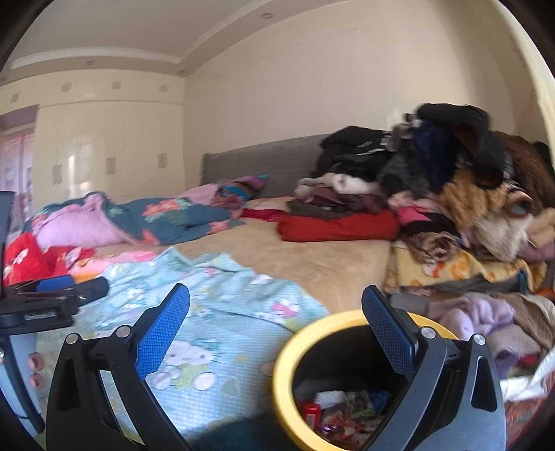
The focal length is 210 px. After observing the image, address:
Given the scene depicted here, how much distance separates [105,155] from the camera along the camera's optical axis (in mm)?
1975

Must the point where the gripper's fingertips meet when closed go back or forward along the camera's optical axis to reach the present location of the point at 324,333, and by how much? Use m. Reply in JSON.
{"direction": "forward", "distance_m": 0.164}

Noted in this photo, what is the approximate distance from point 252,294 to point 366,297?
354 mm

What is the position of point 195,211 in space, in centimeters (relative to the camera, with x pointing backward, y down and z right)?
(-108.6, -8.7, -43.3)

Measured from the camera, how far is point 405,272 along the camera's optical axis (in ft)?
2.242

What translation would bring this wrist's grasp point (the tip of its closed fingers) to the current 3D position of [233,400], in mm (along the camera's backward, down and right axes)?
(-76, 189, -57)

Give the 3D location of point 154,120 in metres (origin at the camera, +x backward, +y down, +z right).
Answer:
(-2.460, -1.568, -1.776)

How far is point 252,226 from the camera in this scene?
122.0 cm

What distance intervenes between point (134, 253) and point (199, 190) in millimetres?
989

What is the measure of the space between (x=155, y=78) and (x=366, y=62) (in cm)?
291.1

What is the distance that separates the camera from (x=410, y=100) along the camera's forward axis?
1.160 m

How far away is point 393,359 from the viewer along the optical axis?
0.229 ft

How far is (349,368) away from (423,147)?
0.802 m

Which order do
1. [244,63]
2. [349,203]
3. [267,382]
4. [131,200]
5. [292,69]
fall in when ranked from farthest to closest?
[131,200], [244,63], [292,69], [349,203], [267,382]

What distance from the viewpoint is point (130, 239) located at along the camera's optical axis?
0.922 meters

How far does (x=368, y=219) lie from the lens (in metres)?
0.824

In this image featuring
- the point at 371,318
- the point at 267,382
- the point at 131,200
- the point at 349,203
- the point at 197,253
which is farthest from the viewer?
the point at 131,200

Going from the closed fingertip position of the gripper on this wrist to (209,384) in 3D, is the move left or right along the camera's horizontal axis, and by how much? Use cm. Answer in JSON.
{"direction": "left", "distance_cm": 8.9}

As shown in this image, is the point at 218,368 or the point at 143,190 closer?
the point at 218,368

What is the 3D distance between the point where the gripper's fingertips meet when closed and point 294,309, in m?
0.283

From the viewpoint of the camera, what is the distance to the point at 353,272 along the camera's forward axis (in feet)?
1.876

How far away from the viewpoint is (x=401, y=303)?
668mm

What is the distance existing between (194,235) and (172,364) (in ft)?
2.771

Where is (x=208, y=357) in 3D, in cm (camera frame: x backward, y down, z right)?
(-26.0, 19.1, -9.9)

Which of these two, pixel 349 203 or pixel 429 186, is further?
pixel 349 203

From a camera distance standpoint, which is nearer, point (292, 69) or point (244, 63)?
point (292, 69)

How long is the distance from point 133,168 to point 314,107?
2402mm
